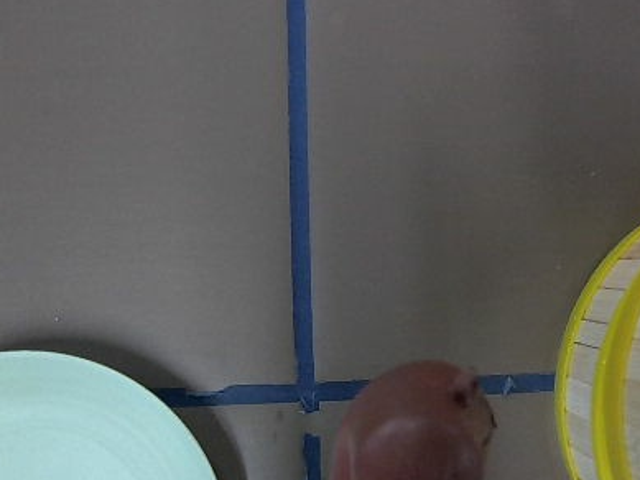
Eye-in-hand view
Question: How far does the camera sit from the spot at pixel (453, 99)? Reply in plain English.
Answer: The z-distance from the camera to the spot at pixel (453, 99) is 0.412 meters.

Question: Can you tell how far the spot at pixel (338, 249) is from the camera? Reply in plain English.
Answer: Looking through the camera, the spot at pixel (338, 249) is about 0.408 meters away.

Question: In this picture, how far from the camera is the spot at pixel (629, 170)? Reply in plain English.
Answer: As far as I can tell, the spot at pixel (629, 170) is 0.411 meters from the camera.

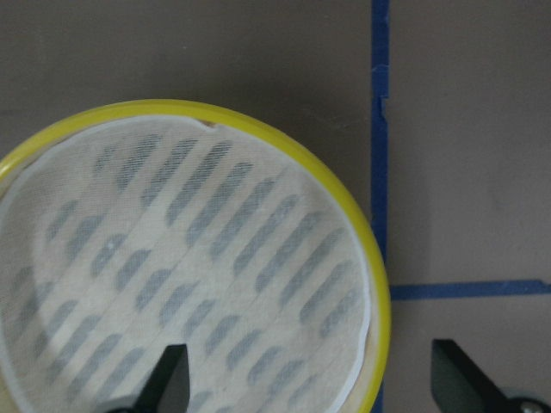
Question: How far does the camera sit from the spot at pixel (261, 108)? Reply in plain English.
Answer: The z-distance from the camera to the spot at pixel (261, 108) is 0.233 meters.

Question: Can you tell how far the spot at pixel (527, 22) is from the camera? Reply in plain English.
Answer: Looking through the camera, the spot at pixel (527, 22) is about 0.223 meters away.

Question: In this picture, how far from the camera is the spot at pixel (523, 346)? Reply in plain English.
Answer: As far as I can tell, the spot at pixel (523, 346) is 0.257 meters from the camera.

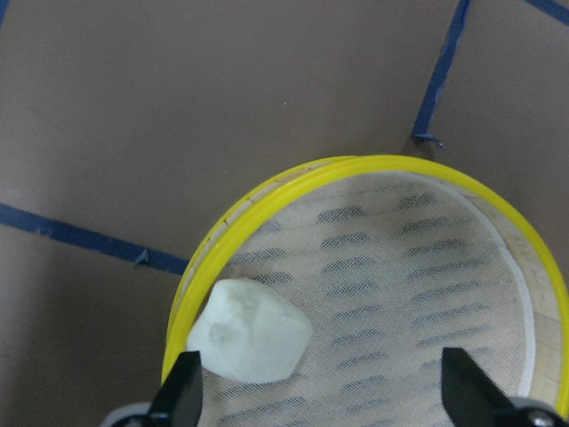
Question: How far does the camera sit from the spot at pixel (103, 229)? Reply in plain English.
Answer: The z-distance from the camera to the spot at pixel (103, 229) is 0.227 meters.

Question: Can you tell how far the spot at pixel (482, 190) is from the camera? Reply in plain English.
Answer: Looking through the camera, the spot at pixel (482, 190) is about 0.216 meters away.

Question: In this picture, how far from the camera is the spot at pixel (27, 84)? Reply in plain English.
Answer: As far as I can tell, the spot at pixel (27, 84) is 0.213 meters from the camera.

